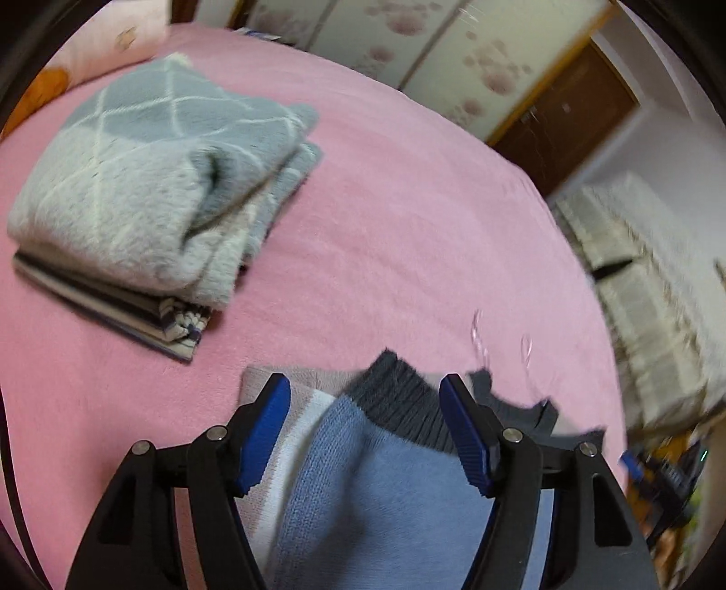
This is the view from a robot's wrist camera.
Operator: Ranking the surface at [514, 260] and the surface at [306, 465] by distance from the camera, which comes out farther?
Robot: surface at [514, 260]
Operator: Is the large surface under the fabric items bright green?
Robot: No, the surface is pink.
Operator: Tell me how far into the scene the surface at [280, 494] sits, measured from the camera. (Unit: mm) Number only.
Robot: 120
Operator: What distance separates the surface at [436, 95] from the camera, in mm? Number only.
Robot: 1394
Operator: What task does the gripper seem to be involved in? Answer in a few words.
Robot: Folding clothes
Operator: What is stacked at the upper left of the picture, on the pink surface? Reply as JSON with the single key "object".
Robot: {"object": "folded grey fabric"}
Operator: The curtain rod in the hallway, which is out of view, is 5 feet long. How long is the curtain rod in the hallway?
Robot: The curtain rod in the hallway is 5 feet long.
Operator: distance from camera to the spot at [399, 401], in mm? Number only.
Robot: 167
